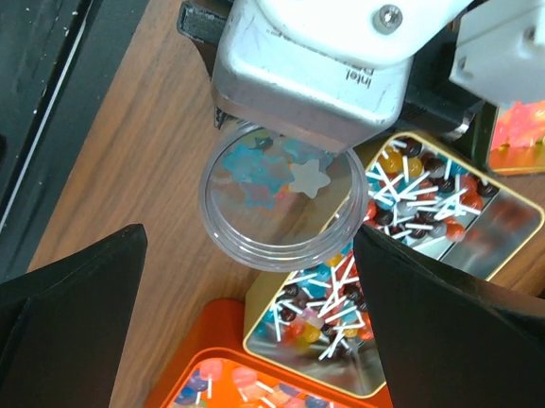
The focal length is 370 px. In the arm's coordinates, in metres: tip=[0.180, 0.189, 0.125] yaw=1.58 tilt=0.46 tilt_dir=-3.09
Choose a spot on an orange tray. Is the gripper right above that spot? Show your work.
Orange tray: at (219, 328)
Where the gripper would land: (249, 184)
Error right in the image ≈ -0.023 m
Error up in the image ≈ -0.137 m
Image right, in the arm's axes = (cos(yaw), sin(yaw)) = (cos(1.58), sin(1.58)) = (-0.009, 1.000)
Image up, in the arm's axes = (-sin(yaw), cos(yaw)) = (-1.000, -0.009)
Move = error right × image right + error up × image up = -0.023 × (-0.009, 1.000) + (-0.137) × (-1.000, -0.009) = (0.137, -0.022) m
Goal = tip + move = (0.180, 0.189) + (0.137, -0.022) = (0.317, 0.167) m
Distance to move = √(0.137² + (-0.022)²) = 0.139 m
Lined up (within 0.02 m)? 0.139 ≥ 0.02, so no
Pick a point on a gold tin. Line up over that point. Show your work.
Gold tin: at (512, 228)
Where the gripper would land: (249, 184)
Error right in the image ≈ 0.176 m
Error up in the image ≈ -0.048 m
Image right, in the arm's axes = (cos(yaw), sin(yaw)) = (cos(1.58), sin(1.58)) = (-0.009, 1.000)
Image up, in the arm's axes = (-sin(yaw), cos(yaw)) = (-1.000, -0.009)
Move = error right × image right + error up × image up = 0.176 × (-0.009, 1.000) + (-0.048) × (-1.000, -0.009) = (0.046, 0.176) m
Goal = tip + move = (0.180, 0.189) + (0.046, 0.176) = (0.226, 0.365) m
Distance to move = √(0.046² + 0.176²) = 0.182 m
Lined up before moving (within 0.02 m)? 0.182 ≥ 0.02, so no
